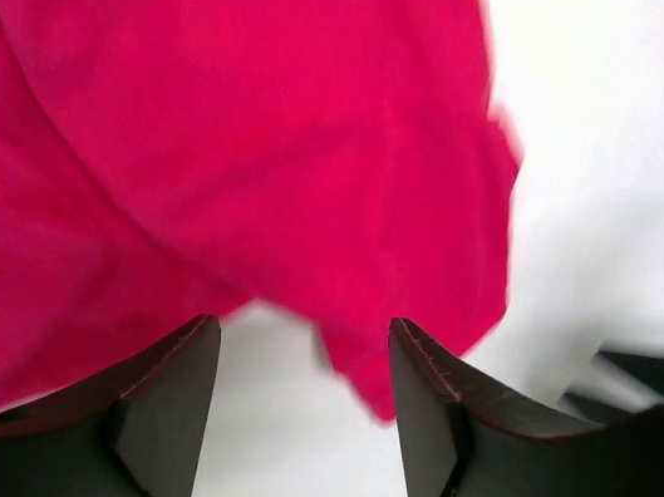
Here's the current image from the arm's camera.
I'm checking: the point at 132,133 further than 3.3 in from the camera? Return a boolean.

True

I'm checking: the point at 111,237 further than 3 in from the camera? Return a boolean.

True

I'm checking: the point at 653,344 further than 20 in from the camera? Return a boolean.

False

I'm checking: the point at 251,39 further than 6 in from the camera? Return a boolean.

True

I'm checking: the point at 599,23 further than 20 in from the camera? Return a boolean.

False

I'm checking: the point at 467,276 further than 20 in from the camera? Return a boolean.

False

